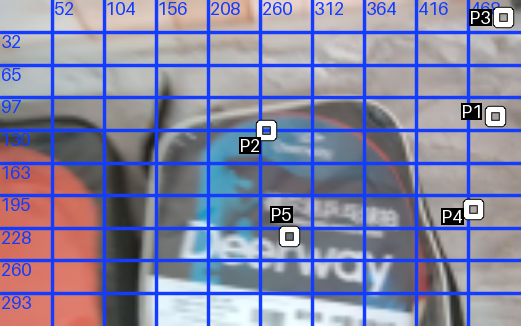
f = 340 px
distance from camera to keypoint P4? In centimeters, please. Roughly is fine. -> 22 centimetres from the camera.
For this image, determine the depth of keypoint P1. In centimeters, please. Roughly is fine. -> 25 centimetres.
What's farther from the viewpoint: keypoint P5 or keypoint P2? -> That's keypoint P2.
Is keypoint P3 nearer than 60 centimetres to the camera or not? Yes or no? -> Yes.
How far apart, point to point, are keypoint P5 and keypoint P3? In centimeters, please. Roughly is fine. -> It comes to 28 centimetres.
